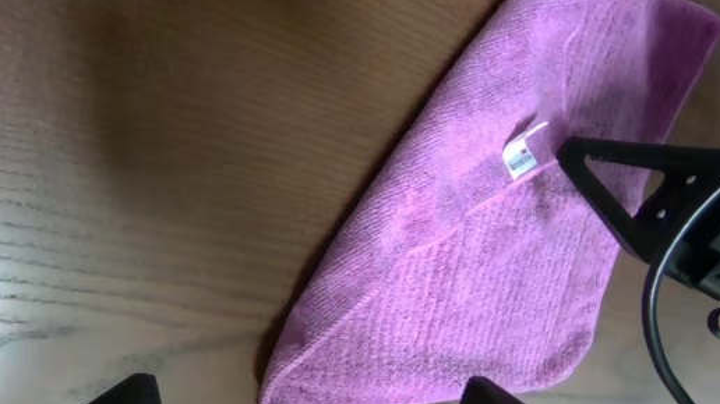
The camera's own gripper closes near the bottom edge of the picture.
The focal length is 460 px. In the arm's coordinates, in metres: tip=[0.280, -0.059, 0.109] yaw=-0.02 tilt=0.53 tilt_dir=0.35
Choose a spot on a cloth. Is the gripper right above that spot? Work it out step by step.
Cloth: pixel (451, 294)
Where the gripper would land: (170, 249)
Gap right in the image ≈ 0.166 m
Gap up in the image ≈ -0.051 m
Image right, in the arm's axes = (cos(yaw), sin(yaw)) = (cos(-0.02), sin(-0.02)) = (1.000, -0.020)
Image up, in the arm's axes = (-sin(yaw), cos(yaw)) = (0.020, 1.000)
Move = gap right · image right + gap up · image up = 0.166 · (1.000, -0.020) + (-0.051) · (0.020, 1.000) = (0.165, -0.054) m
New position = tip + move = (0.280, -0.059) + (0.165, -0.054) = (0.445, -0.113) m
Distance to move = √(0.165² + (-0.054)²) = 0.174 m
Lined up (within 0.02 m)? 0.174 ≥ 0.02, so no
